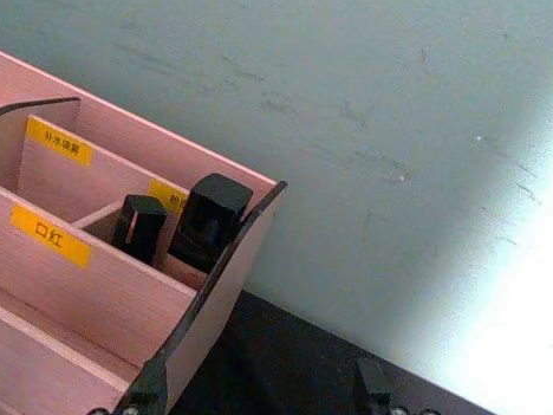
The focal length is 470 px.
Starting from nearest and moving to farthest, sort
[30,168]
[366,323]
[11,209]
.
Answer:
1. [11,209]
2. [30,168]
3. [366,323]

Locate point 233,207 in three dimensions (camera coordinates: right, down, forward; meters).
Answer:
(-0.021, 0.000, 0.229)

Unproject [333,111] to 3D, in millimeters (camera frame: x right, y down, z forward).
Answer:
(45, -77, 382)

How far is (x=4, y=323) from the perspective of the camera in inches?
7.15

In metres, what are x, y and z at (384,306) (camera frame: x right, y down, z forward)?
(0.096, 0.089, 0.423)

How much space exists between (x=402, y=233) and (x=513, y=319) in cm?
11.8

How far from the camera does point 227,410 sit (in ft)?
0.982

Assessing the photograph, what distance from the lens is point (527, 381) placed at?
0.414m

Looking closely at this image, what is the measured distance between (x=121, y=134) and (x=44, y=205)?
0.074 meters

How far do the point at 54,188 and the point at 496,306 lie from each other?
14.15 inches

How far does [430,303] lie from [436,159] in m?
0.127

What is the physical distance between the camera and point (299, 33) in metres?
0.369

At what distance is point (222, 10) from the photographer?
37.5cm

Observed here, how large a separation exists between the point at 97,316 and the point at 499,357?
344 mm

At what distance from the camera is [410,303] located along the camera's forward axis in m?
0.416

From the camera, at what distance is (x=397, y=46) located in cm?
35.7

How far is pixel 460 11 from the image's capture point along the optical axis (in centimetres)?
34.2

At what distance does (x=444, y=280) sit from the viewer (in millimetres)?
404

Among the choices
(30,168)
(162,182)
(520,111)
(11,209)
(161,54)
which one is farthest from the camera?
(161,54)

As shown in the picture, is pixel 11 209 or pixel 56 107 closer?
pixel 11 209

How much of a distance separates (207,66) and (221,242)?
211 millimetres

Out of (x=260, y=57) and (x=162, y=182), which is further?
(x=260, y=57)

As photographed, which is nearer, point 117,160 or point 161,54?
point 117,160
